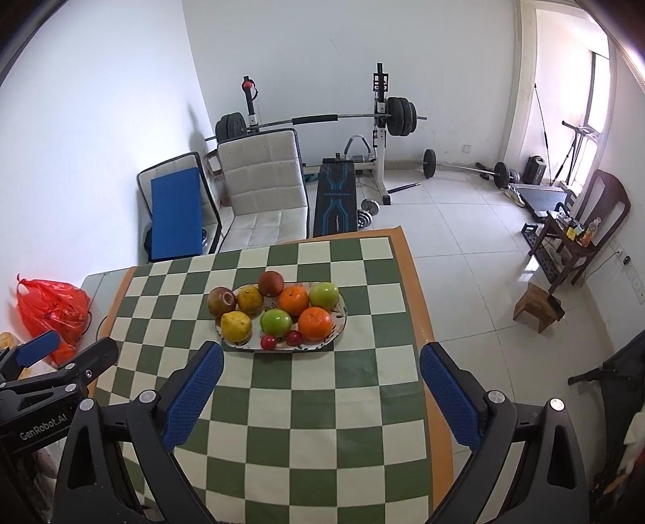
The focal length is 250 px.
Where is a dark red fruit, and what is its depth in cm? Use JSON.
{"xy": [269, 341], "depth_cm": 42.9}
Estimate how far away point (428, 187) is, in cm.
203.0
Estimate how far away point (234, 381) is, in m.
0.430
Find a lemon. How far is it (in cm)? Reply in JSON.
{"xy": [236, 323], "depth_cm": 44.1}
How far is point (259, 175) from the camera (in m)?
1.120
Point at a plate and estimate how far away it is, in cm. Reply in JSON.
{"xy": [339, 312], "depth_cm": 48.6}
